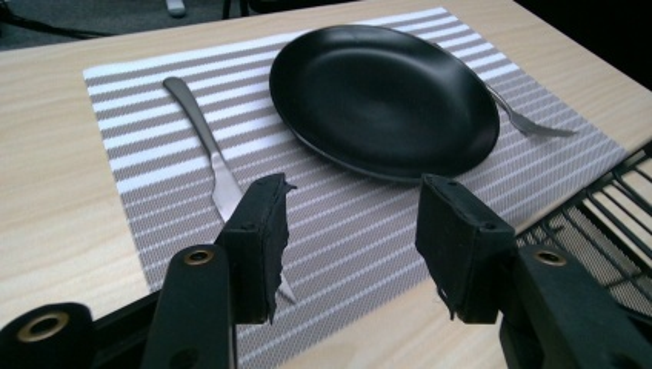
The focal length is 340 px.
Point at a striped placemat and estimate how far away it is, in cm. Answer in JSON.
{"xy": [351, 260], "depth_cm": 23.2}
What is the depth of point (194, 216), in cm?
23.6
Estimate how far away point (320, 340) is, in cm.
20.0
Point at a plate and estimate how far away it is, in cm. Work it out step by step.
Position in the image: (383, 103)
Edges: (273, 66), (495, 140)
Size in pixels = √((495 - 273)² + (140 - 66)²) = 234 px
Actual size ≈ 20.7 cm
Distance = focal length × actual size / size in pixels = 340 × 20.7 / 234 = 30.1 cm
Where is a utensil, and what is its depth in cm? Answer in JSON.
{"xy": [523, 125], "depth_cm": 34.2}
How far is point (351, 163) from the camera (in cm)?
25.0
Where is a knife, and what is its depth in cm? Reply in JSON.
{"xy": [226, 192], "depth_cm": 24.9}
